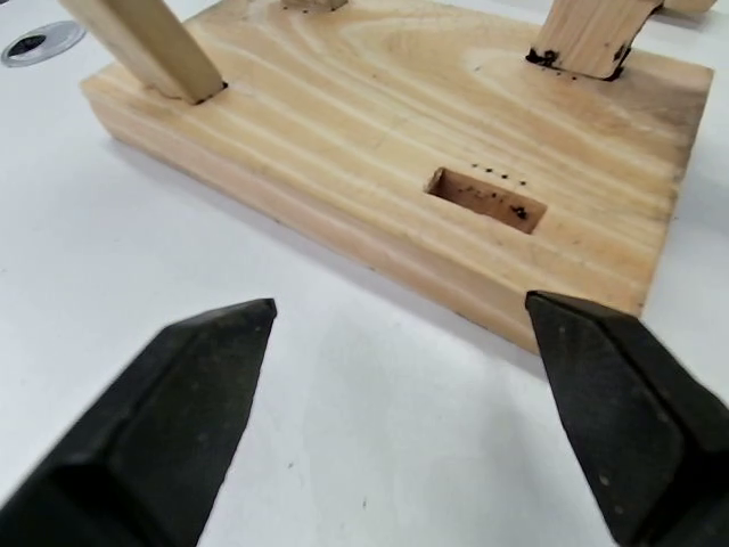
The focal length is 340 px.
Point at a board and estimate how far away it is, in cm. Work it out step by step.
Pixel: (393, 128)
Edge pixels: (92, 77), (669, 221)
Apparent size = √((669 − 92)² + (221 − 77)²) = 595 px
Physical size ≈ 27.9 cm
Distance = focal length × physical size / apparent size = 340 × 27.9 / 595 = 15.9 cm
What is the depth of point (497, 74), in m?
0.171
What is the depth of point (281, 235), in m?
0.164
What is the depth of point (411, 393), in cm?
12.7
